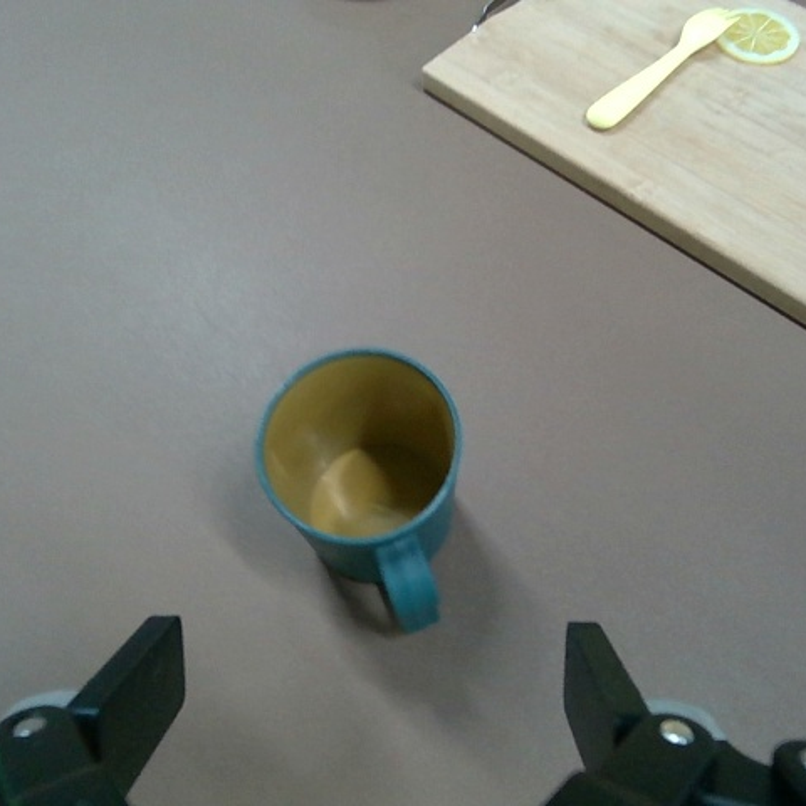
Query: If the gripper has to get closer to the rectangular wooden cutting board at [793, 175], which way should it move vertically in the image, down or up?
1. down 2. up
Result: 2
Query: Which way across the photo must the rectangular wooden cutting board at [793, 175] be dragged so that it reaches the cup at [356, 449]? Pick right or left.
1. left 2. right
Result: 1
Query: The rectangular wooden cutting board at [793, 175] remains still. In the picture, must the cup at [356, 449] travel down or up to get to it?
1. up 2. down
Result: 1
